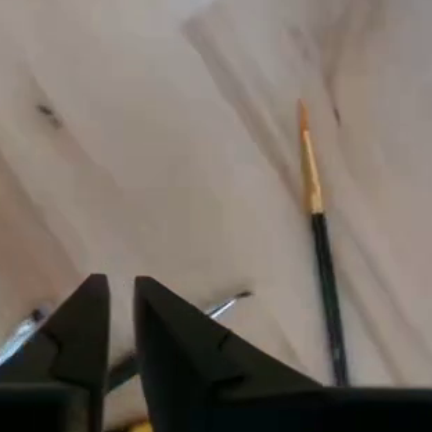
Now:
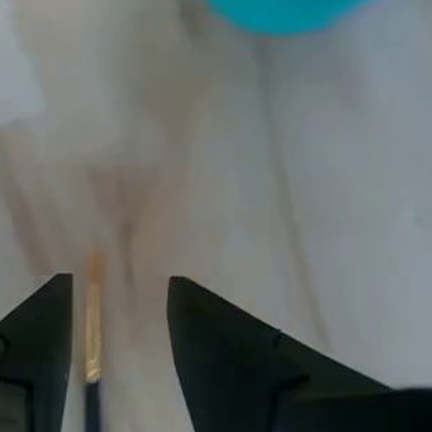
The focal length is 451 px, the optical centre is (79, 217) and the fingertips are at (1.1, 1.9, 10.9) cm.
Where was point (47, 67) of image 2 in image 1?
out of view
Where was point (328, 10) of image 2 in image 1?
out of view
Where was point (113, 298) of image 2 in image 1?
[324, 139]
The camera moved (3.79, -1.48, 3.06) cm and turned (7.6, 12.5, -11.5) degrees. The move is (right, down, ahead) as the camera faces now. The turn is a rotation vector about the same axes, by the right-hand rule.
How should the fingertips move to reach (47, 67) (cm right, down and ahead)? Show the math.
Same point in image 1: out of view, so can't triangulate
Estimated depth ~ 12.4 cm
Right of the camera = (x - centre x) * depth / focal length = (47 - 79) * 12.4 / 451 = -0.9 cm
Down from the camera = (y - centre y) * depth / focal length = (67 - 217) * 12.4 / 451 = -4.1 cm
From the fingertips = (right, down, depth) - fingertips = (-0.9, -4.1, 12.4) - (1.1, 1.9, 10.9) = (-2.0, -6.0, 1.5) cm
Between the fingers? no
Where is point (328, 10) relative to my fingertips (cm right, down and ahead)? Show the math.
Same point in image 1: out of view, so can't triangulate
Estimated depth ~ 10.6 cm
Right of the camera = (x - centre x) * depth / focal length = (328 - 79) * 10.6 / 451 = 5.9 cm
Down from the camera = (y - centre y) * depth / focal length = (10 - 217) * 10.6 / 451 = -4.9 cm
From the fingertips = (right, down, depth) - fingertips = (5.9, -4.9, 10.6) - (1.1, 1.9, 10.9) = (4.8, -6.8, -0.3) cm
Between the fingers? no
